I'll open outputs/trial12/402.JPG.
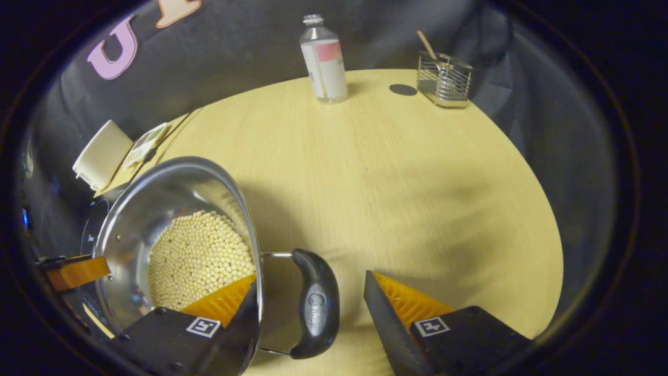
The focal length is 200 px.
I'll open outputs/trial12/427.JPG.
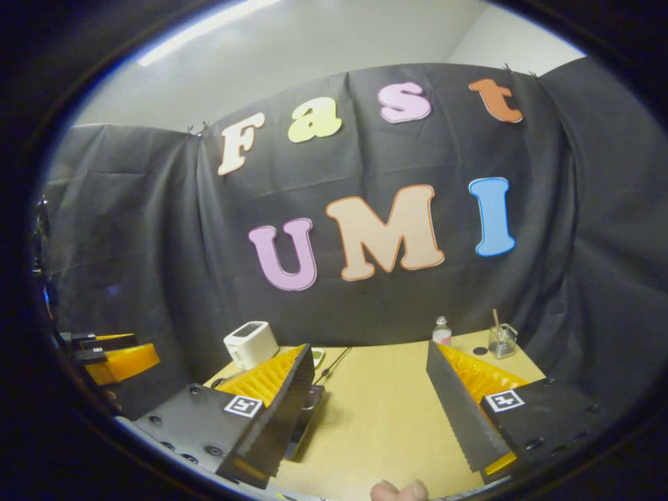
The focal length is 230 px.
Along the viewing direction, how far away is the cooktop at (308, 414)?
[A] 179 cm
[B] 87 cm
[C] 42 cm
[C]
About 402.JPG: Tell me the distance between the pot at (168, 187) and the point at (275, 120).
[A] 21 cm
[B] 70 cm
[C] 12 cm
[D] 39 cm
[A]
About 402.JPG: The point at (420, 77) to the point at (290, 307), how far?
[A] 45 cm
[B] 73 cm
[A]
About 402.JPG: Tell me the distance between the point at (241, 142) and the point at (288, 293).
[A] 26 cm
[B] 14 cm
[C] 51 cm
[A]
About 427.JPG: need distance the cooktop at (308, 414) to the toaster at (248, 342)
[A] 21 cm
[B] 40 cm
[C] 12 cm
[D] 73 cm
[B]
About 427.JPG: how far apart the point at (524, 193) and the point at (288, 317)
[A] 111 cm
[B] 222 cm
[A]
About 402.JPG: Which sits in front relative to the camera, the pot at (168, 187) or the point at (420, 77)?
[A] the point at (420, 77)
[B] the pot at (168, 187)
[B]
